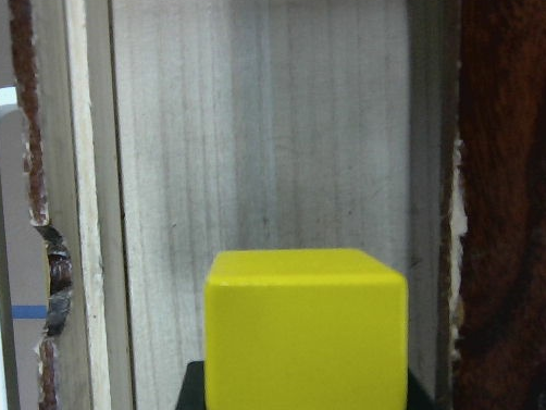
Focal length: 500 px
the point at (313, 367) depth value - 12.4 cm
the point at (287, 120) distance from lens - 25.2 cm
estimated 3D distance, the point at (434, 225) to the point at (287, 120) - 9.2 cm
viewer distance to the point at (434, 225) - 26.0 cm
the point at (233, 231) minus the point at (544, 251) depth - 7.5 cm
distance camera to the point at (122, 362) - 23.2 cm
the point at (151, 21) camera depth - 24.4 cm
